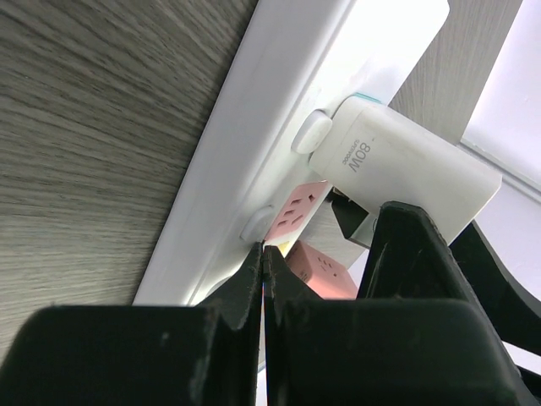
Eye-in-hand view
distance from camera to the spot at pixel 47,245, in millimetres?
103 mm from the camera.

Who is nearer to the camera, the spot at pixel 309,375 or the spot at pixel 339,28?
The nearer one is the spot at pixel 309,375.

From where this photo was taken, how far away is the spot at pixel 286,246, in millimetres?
Depth: 181 mm.

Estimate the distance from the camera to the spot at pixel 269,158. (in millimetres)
109 mm.

